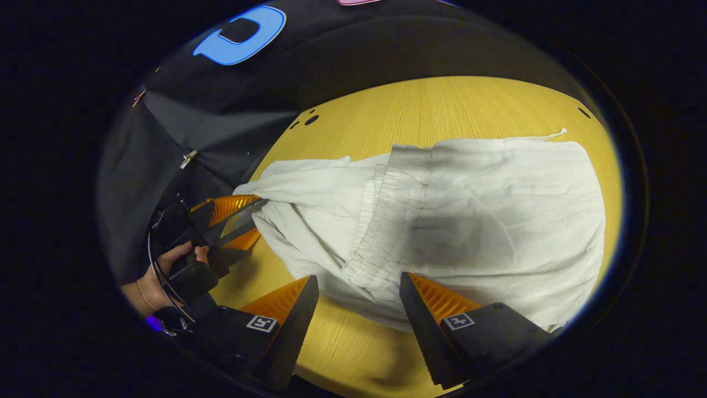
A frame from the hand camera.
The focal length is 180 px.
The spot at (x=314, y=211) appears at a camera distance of 23.4cm.
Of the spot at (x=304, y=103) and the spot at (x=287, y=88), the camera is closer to the spot at (x=287, y=88).
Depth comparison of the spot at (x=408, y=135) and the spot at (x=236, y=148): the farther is the spot at (x=236, y=148).
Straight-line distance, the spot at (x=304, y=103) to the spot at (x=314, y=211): 48.9cm.
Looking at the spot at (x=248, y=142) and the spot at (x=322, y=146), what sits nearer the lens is the spot at (x=322, y=146).
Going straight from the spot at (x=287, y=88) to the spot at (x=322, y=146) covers 30.2cm.
